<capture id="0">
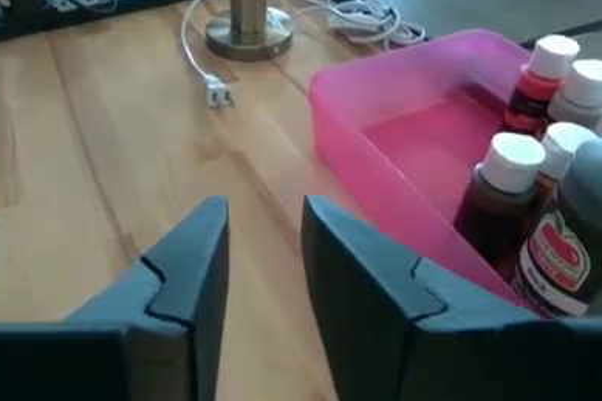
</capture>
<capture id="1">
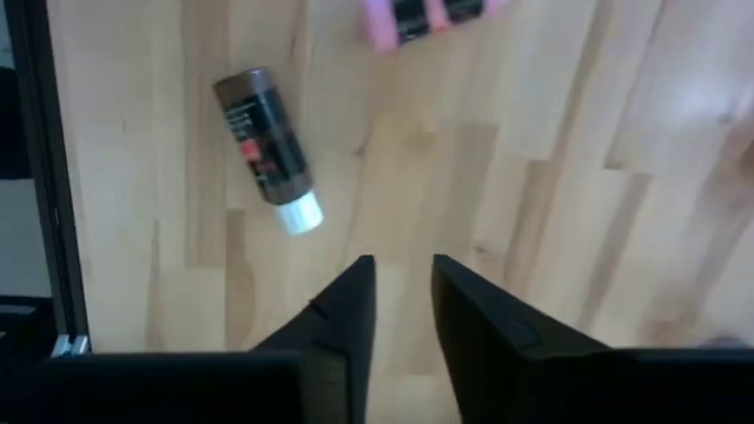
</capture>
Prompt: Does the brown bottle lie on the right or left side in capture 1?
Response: left

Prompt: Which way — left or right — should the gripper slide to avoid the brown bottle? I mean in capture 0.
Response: left

